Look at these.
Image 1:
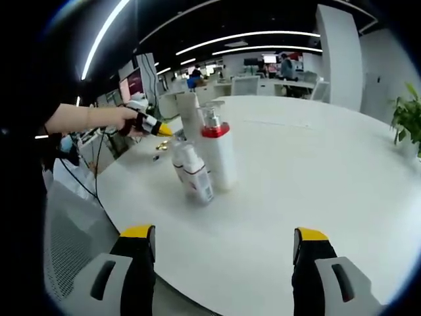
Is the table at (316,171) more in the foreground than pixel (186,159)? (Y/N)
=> N
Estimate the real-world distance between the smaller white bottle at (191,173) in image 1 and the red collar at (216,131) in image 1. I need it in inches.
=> Roughly 2.8 in
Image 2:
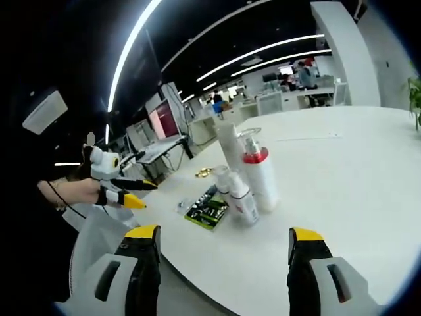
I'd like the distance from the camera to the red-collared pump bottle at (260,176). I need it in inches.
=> Roughly 8.8 in
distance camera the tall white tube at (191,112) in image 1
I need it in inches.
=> Roughly 8.2 in
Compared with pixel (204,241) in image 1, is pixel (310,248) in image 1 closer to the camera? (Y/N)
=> Y
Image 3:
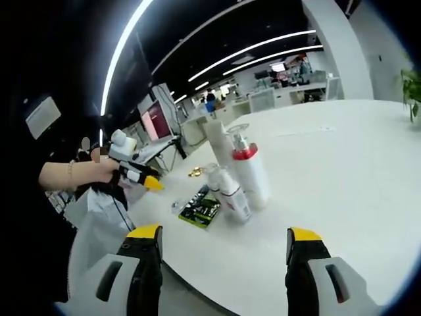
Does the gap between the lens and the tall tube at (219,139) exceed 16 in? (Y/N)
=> N
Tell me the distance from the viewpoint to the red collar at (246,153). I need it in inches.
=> Roughly 8.5 in
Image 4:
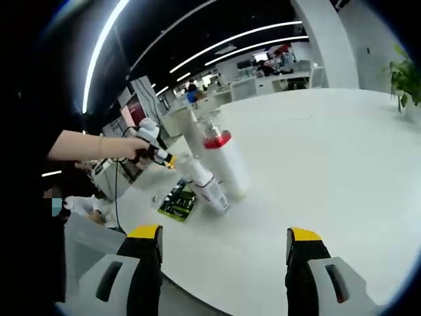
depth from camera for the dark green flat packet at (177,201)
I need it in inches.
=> Roughly 12.8 in
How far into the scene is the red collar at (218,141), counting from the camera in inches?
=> Roughly 8.0 in
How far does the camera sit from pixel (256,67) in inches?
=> Roughly 158.3 in
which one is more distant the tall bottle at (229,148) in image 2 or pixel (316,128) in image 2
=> Pixel (316,128) in image 2
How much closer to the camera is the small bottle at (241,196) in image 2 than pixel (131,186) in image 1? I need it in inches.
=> 4.6 in
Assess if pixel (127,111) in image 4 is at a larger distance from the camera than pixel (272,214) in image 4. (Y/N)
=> Y
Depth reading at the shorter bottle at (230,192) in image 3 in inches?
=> Roughly 8.5 in
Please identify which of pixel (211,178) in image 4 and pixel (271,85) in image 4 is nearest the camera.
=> Pixel (211,178) in image 4
